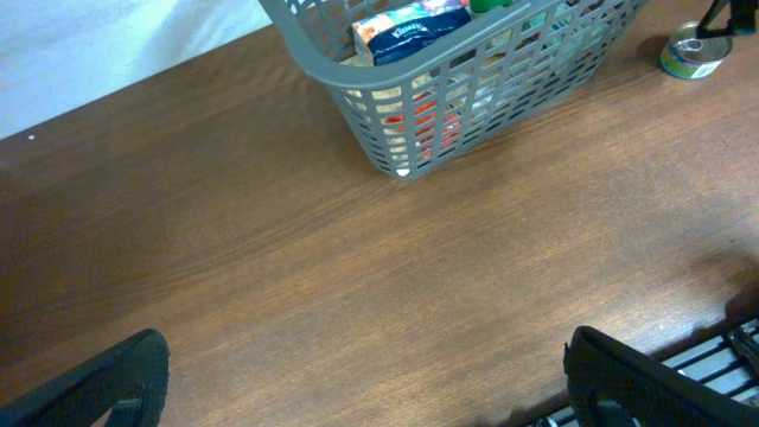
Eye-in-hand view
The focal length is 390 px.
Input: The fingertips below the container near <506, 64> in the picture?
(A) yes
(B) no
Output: A
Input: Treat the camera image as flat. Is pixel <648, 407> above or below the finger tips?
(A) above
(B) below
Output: B
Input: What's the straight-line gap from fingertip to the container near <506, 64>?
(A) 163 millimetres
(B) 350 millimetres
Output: B
